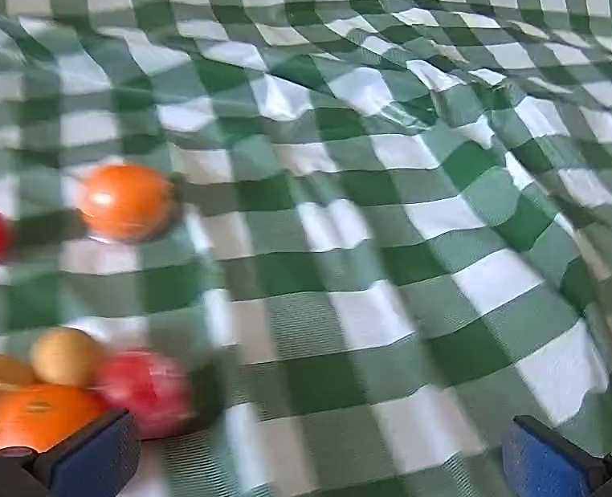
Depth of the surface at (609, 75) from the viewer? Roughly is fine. The depth is 18 inches.
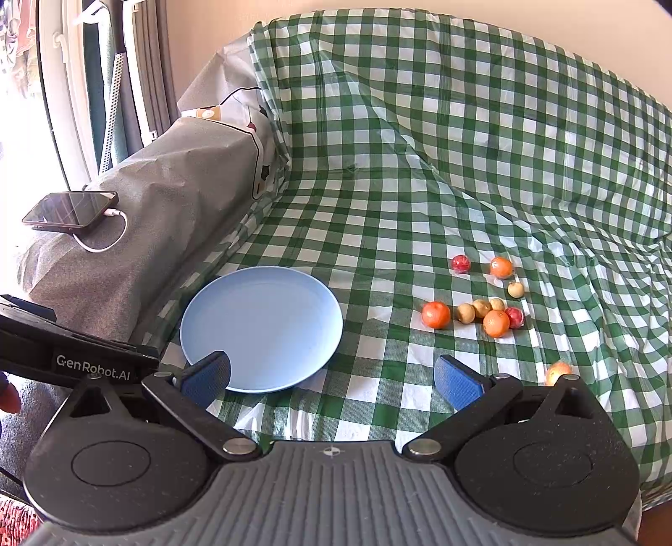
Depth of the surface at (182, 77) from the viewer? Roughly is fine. The depth is 33 inches.
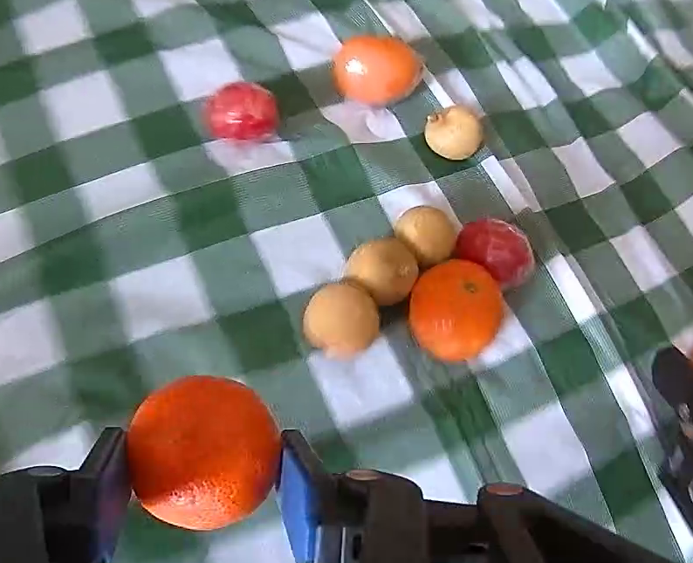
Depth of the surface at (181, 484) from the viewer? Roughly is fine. The depth is 5 inches.
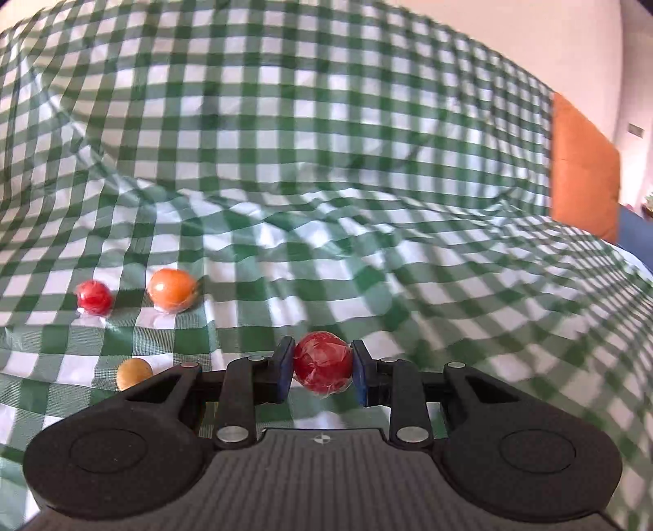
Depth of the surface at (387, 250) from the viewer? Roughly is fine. The depth is 13 inches.
